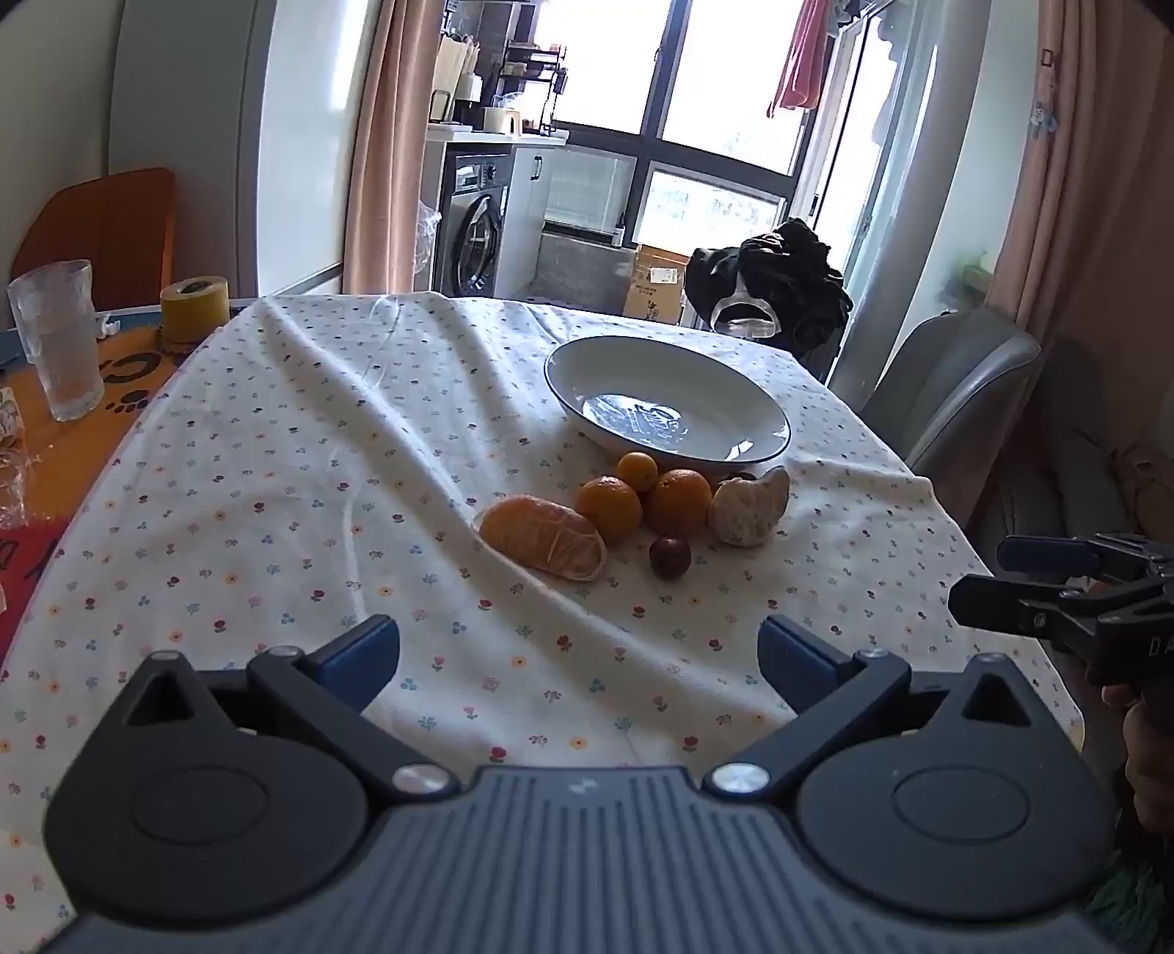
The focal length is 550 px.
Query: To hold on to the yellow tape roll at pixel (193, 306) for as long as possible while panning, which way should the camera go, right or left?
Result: left
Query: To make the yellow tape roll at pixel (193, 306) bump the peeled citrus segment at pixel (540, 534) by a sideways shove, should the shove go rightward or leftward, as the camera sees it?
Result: rightward
